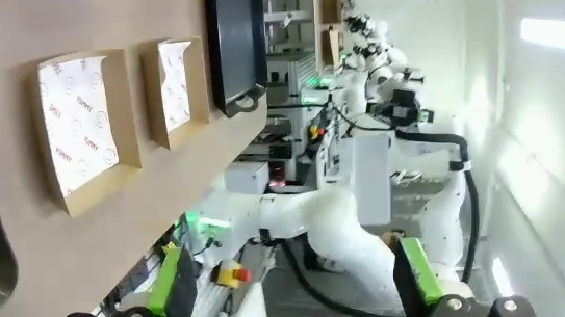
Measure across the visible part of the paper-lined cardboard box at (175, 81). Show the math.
True span ≈ 15.3 cm
Endpoints: (170, 39), (183, 143)
Span in the image = √((183 - 170)² + (143 - 39)²) = 105 px
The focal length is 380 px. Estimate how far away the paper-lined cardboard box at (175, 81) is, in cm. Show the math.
Depth = focal length × true span / span in the image = 380 × 15.3 / 105 = 55.4 cm
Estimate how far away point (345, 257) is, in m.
0.841
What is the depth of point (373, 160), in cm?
257.5
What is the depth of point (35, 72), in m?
0.266
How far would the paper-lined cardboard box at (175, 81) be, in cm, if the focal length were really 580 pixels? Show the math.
Depth = focal length × true span / span in the image = 580 × 15.3 / 105 = 84.5 cm
